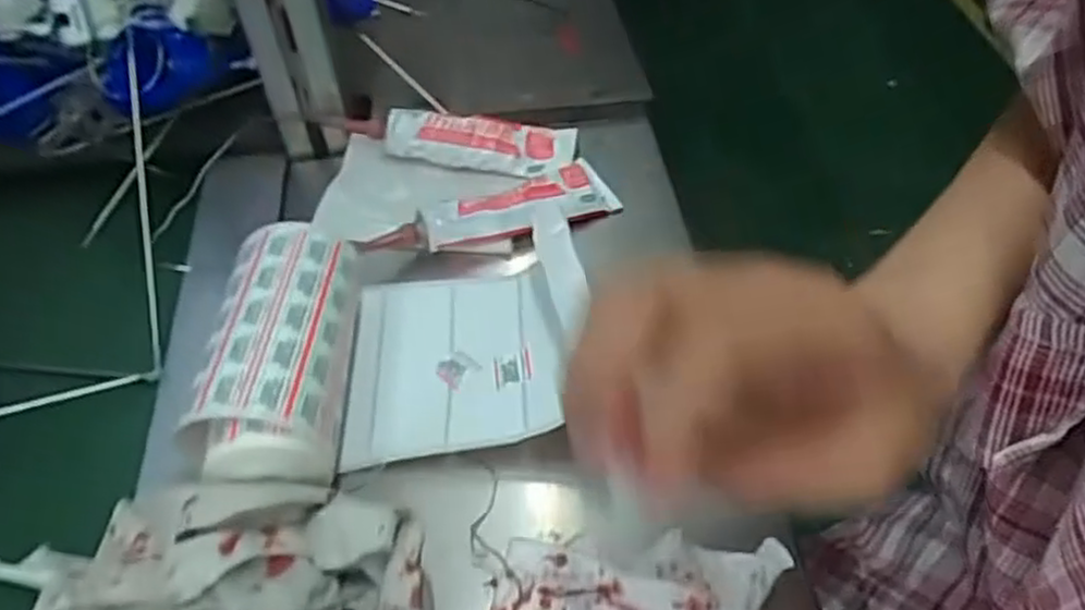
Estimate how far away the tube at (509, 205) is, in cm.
42.5
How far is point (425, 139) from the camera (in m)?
0.449
